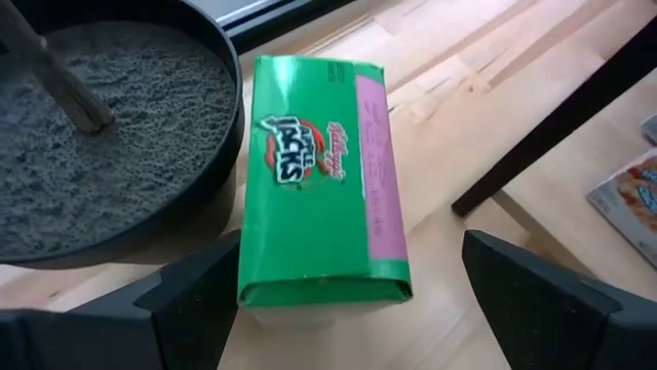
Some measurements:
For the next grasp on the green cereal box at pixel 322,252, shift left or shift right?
left
